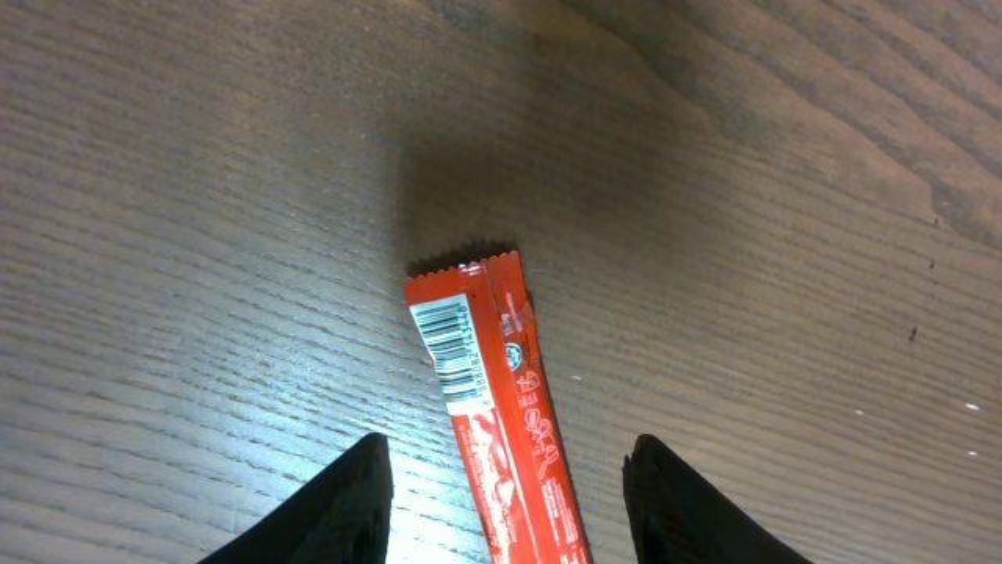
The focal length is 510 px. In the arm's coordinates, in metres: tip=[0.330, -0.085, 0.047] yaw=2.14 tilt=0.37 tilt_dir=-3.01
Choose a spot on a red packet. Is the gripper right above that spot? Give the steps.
Red packet: at (467, 300)
Going straight down, the gripper lands at: (473, 380)
Gap right in the picture ≈ -0.001 m
Gap up in the picture ≈ 0.022 m
Picture right, in the arm's axes = (cos(yaw), sin(yaw)) = (cos(2.14), sin(2.14)) = (-0.539, 0.842)
Picture up, in the arm's axes = (-sin(yaw), cos(yaw)) = (-0.842, -0.539)
Move = gap right · picture right + gap up · picture up = -0.001 · (-0.539, 0.842) + 0.022 · (-0.842, -0.539) = (-0.018, -0.013) m
New position = tip + move = (0.330, -0.085) + (-0.018, -0.013) = (0.312, -0.098) m
Length of the move = √((-0.018)² + (-0.013)²) = 0.022 m
Lined up (within 0.02 m)? 0.022 ≥ 0.02, so no
